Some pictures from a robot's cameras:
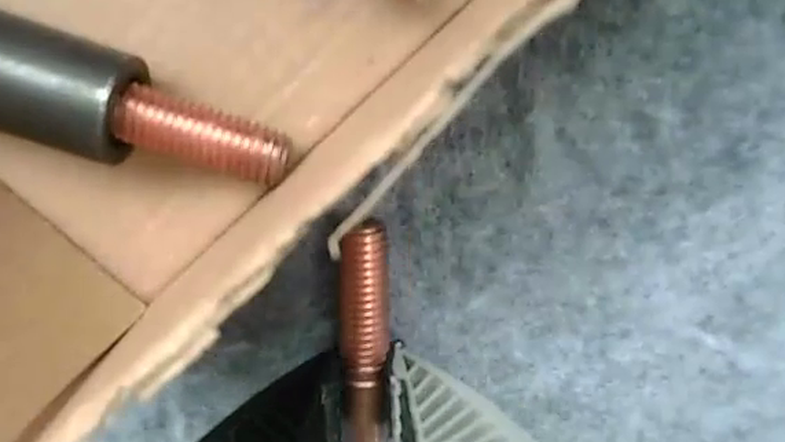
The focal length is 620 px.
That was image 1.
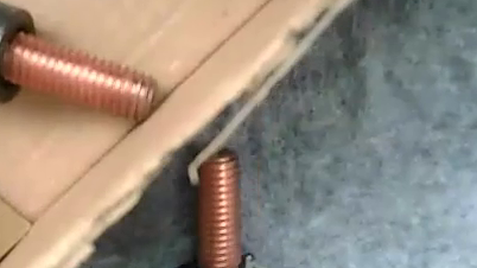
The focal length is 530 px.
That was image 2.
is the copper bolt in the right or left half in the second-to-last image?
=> left
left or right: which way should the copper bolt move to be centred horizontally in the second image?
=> right
